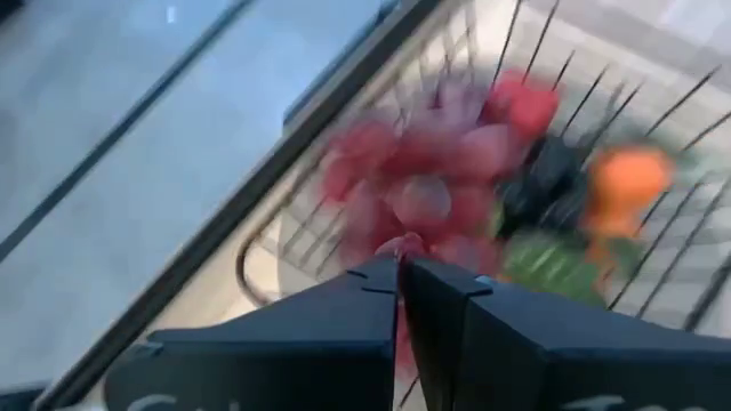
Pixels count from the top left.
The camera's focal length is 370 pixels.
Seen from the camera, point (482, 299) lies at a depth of 0.06 metres.
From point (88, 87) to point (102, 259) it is 0.83 metres.
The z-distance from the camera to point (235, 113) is 1.43 metres.
